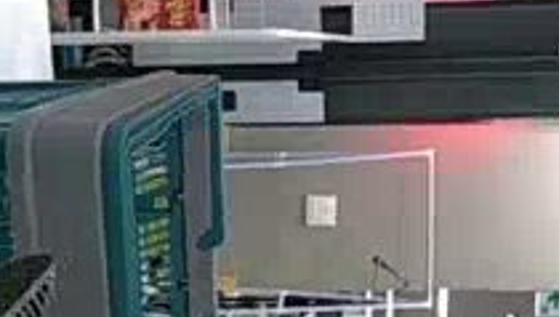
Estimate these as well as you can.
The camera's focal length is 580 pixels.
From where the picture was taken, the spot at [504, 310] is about 15.5 feet away.
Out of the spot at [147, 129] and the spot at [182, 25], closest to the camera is the spot at [147, 129].
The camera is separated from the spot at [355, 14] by 5.0 feet.
